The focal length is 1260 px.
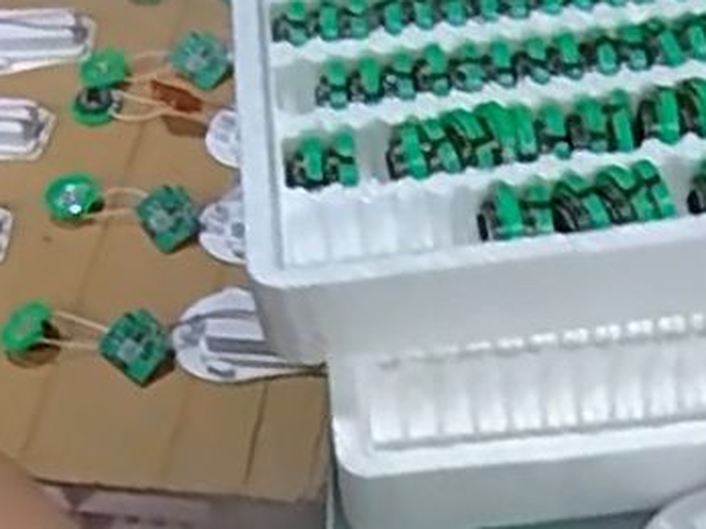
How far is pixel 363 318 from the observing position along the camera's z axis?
0.364m

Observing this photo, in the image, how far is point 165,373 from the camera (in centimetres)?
61.0

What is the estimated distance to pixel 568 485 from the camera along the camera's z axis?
1.238ft

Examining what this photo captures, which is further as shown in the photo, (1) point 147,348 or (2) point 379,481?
(1) point 147,348

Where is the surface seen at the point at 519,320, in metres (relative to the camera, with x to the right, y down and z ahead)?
(0.049, 0.017, 0.370)

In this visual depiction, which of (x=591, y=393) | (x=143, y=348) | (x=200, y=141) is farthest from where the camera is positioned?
(x=200, y=141)

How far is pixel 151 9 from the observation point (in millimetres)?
787

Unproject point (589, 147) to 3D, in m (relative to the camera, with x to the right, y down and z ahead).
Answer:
(0.074, -0.037, 0.391)

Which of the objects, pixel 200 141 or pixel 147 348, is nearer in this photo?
pixel 147 348

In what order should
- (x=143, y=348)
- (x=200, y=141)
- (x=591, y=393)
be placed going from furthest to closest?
(x=200, y=141), (x=143, y=348), (x=591, y=393)

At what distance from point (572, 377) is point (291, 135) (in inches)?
4.75

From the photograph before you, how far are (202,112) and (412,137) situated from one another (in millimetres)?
336

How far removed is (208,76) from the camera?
73.5 centimetres

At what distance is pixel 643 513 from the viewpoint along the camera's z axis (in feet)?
1.284

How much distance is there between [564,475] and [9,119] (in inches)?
17.50

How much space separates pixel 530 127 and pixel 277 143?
81 millimetres

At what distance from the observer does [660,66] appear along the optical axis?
412 millimetres

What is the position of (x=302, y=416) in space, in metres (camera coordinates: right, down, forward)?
(-0.024, 0.071, 0.596)

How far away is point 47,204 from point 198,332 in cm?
12.5

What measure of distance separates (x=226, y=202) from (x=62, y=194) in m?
0.090

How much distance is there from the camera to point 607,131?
1.292 feet

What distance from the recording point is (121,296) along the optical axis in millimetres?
662

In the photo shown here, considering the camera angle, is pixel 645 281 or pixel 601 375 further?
pixel 601 375
